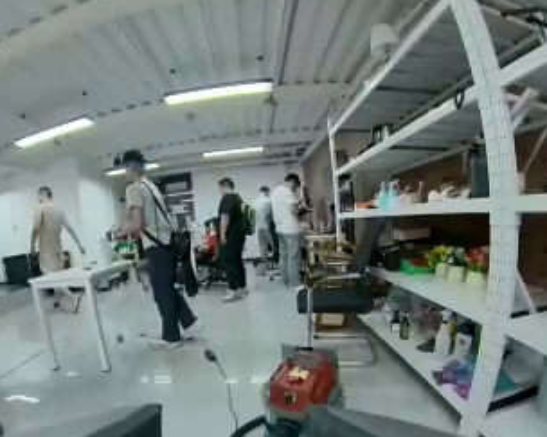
how about the vacuum cleaner located at 297,383, is it farther than 0.4 m from the camera
(A) Yes
(B) No
A
how about the spot at 432,351, is it farther than 3 m from the camera
(A) Yes
(B) No
B
how about the spot at 130,392, is it farther than 2 m from the camera
(A) Yes
(B) No
B
how about the spot at 164,263, is it farther than 4 m from the camera
(A) Yes
(B) No
B
how about the spot at 40,53, is it farther than 5 m from the camera
(A) No
(B) Yes
A
how about the spot at 229,353, is it farther than 4 m from the camera
(A) No
(B) Yes
A
